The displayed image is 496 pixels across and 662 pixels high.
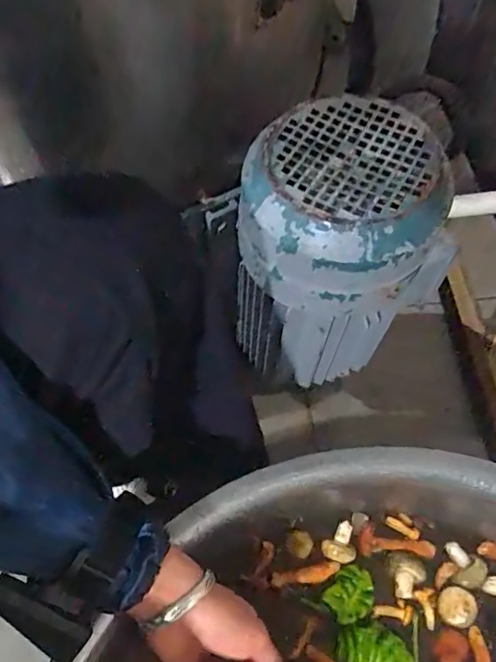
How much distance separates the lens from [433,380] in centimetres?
82.9

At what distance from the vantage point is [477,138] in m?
1.245

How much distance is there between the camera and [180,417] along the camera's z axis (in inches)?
16.85

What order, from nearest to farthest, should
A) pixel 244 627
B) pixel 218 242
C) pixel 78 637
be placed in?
pixel 78 637 → pixel 244 627 → pixel 218 242

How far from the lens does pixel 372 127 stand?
0.440 m

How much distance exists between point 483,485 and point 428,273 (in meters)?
0.242

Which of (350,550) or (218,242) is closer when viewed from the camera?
(350,550)

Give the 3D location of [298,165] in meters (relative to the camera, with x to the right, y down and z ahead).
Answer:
(0.037, -0.122, 0.417)

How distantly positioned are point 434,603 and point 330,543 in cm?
9.6

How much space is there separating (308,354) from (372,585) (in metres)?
0.224

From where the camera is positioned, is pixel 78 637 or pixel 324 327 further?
pixel 324 327

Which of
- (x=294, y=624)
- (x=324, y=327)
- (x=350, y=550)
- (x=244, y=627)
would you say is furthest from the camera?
(x=324, y=327)

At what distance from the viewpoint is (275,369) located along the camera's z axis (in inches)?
22.53

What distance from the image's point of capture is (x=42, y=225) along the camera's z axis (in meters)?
0.539

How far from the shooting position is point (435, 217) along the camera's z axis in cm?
39.5

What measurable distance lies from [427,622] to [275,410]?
412mm

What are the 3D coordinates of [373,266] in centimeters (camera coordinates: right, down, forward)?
(9.4, -4.4, 39.8)

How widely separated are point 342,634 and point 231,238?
1.215 ft

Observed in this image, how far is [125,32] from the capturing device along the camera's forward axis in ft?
1.978

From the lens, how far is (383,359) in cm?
85.6

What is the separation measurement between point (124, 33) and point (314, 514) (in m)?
0.544

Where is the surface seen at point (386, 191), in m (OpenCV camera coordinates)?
(0.103, -0.100, 0.409)

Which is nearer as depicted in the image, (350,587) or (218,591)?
(218,591)
